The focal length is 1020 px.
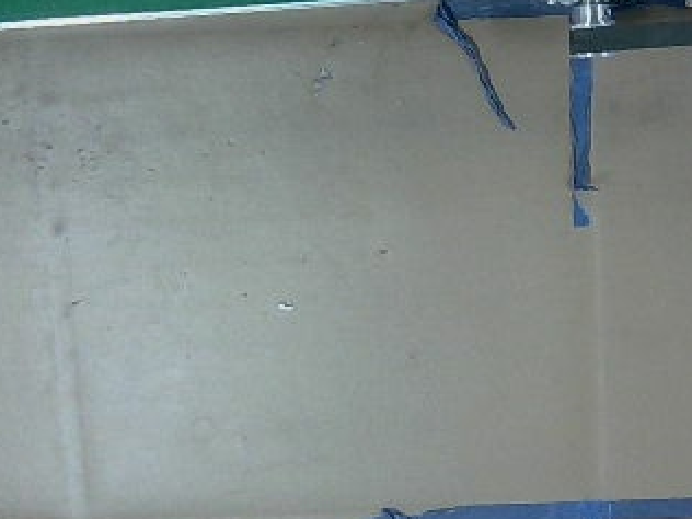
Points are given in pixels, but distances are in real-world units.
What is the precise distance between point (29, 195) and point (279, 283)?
12.2 cm

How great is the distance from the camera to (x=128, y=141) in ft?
1.581

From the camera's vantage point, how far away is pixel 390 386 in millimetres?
487

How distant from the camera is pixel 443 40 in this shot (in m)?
0.451

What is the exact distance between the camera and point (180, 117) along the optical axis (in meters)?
0.476

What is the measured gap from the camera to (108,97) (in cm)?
47.9

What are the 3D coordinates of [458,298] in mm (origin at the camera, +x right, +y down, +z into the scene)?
(52, 18, 473)

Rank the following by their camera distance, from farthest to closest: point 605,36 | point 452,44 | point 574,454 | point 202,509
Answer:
point 202,509
point 574,454
point 452,44
point 605,36

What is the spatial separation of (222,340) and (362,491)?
0.098 meters

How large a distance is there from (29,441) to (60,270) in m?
0.085

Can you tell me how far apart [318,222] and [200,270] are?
0.060 meters

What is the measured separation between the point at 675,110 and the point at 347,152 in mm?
150

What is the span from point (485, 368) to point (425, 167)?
0.324 feet

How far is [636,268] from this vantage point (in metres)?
0.458

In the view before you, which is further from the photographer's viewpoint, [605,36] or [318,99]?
[318,99]

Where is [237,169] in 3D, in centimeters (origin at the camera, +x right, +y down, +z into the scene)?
(-4.9, -4.2, 47.7)

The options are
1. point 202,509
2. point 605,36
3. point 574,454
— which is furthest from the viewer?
point 202,509

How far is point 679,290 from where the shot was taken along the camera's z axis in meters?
0.457

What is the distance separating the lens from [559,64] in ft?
1.461

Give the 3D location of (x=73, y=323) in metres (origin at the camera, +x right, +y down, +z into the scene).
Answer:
(-0.127, 0.029, 0.503)

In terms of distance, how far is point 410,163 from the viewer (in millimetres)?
464

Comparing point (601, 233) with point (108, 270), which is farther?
point (108, 270)

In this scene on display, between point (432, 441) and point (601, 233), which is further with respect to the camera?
point (432, 441)
